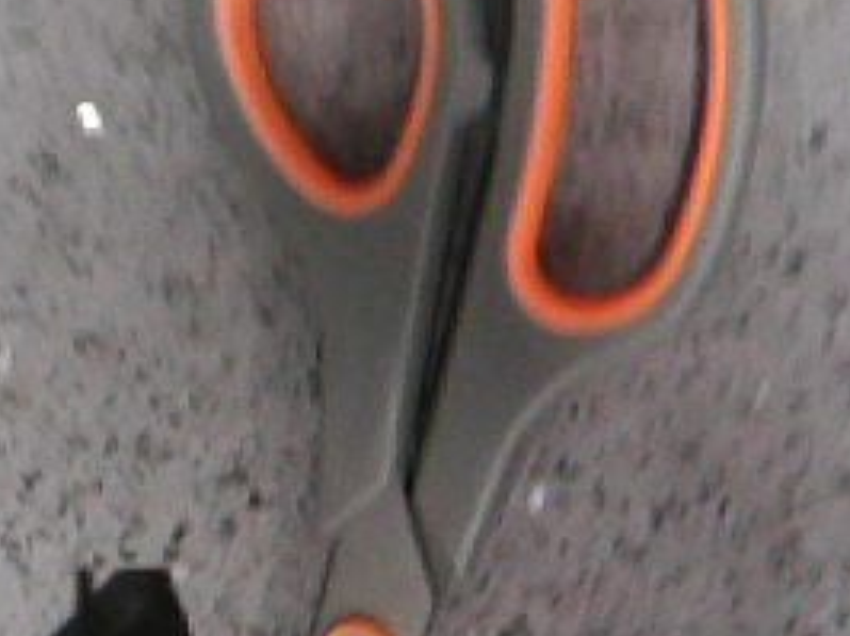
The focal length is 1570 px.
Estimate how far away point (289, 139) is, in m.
0.22
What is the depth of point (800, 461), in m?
0.21
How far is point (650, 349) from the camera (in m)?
0.21
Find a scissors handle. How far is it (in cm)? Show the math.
Position in the image: (532, 330)
Edges: (488, 196), (724, 238)
Apparent span = √((724 - 488)² + (238 - 196)²) = 240 px
True span ≈ 3.2 cm
Distance = focal length · true span / apparent span = 1570 · 3.2 / 240 = 20.9 cm
